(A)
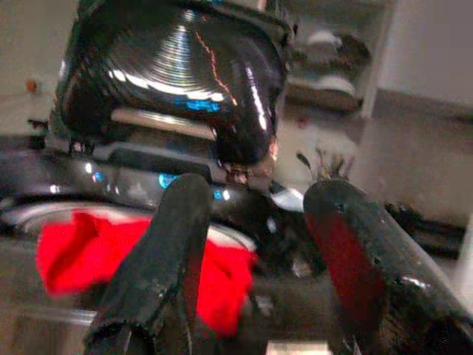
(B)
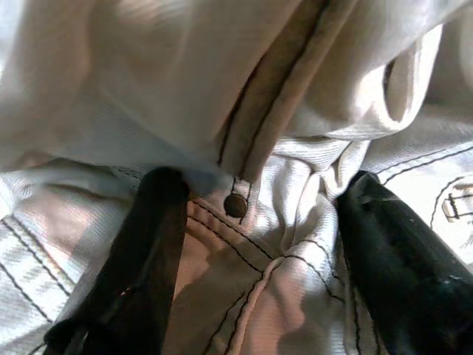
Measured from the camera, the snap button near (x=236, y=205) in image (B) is 9.6cm away.
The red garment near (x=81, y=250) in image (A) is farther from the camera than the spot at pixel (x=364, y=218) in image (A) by 16.3cm.
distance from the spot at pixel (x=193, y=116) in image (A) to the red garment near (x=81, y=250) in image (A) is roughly 40.5cm
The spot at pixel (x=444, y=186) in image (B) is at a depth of 9.5cm.
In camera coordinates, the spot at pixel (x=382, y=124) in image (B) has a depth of 6.5cm.
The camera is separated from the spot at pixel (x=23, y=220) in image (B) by 7.9cm.
